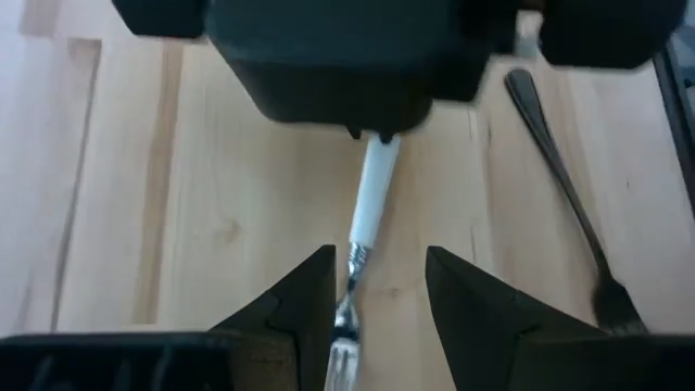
Which is the far one, the spot at pixel column 530, row 207 or the spot at pixel column 658, row 368? Answer in a sentence.
Answer:
I think the spot at pixel column 530, row 207.
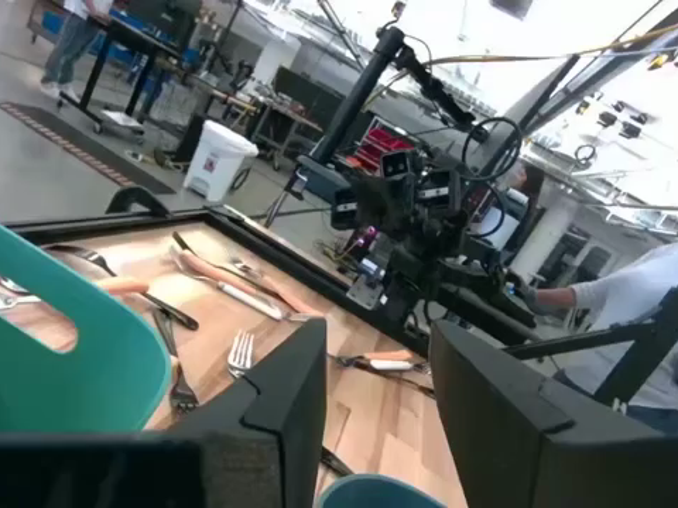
Which is the far one, the spot at pixel column 61, row 93 or the spot at pixel column 52, row 26? Answer in a sentence.
Answer:
I think the spot at pixel column 52, row 26.
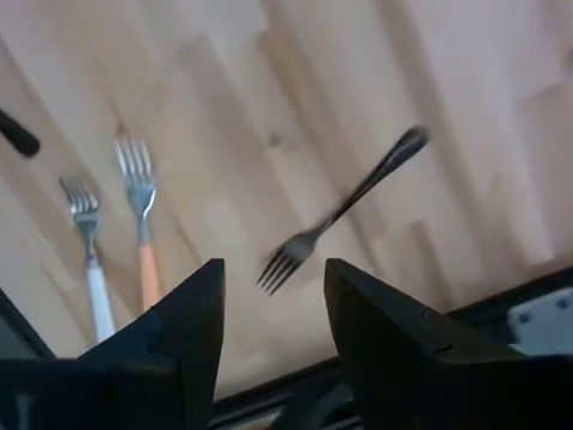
Which is the far one, the spot at pixel column 51, row 35 or the spot at pixel column 176, row 344? Answer in a sentence.
Answer:
I think the spot at pixel column 51, row 35.
